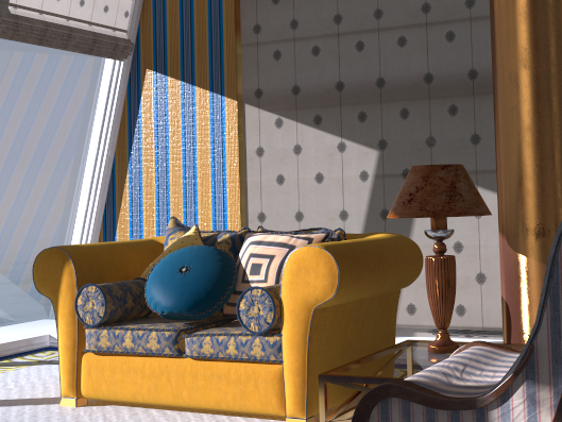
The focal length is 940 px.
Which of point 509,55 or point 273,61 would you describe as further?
point 273,61

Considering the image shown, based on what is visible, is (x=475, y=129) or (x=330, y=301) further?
(x=475, y=129)

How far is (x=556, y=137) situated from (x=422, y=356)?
248 inches

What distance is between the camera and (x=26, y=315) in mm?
31611

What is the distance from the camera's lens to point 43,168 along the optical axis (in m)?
31.4

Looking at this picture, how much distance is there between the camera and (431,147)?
6.22 metres

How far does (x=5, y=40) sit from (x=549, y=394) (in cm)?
3014

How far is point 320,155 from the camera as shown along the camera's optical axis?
6.63 metres

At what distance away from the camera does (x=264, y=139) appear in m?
6.85

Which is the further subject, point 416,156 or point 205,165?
point 205,165

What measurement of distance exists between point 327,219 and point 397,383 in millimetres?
4092

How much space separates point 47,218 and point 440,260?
29.0 meters

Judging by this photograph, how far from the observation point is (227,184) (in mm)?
6974

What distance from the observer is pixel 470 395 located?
249 centimetres

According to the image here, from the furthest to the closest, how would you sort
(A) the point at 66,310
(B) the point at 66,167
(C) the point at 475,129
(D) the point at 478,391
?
(B) the point at 66,167 → (C) the point at 475,129 → (A) the point at 66,310 → (D) the point at 478,391

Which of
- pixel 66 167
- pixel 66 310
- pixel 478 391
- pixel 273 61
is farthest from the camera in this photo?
pixel 66 167

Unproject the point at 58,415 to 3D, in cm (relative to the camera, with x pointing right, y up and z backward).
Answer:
(-109, -100, -480)

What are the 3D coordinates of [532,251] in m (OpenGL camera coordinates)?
(1.11, -0.18, -4.10)

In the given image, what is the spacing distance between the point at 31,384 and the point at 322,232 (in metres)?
2.06

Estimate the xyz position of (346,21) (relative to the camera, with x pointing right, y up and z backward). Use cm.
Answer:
(46, 132, -651)

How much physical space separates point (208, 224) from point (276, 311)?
2801 millimetres

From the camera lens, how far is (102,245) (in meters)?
5.28

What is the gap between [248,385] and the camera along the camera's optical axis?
14.5ft
